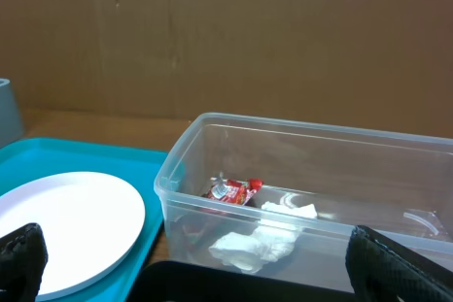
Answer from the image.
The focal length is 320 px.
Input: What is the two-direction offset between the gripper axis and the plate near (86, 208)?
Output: left by 5.2 inches / down by 6.9 inches
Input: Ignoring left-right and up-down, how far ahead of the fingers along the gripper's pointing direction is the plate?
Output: around 9.0 inches
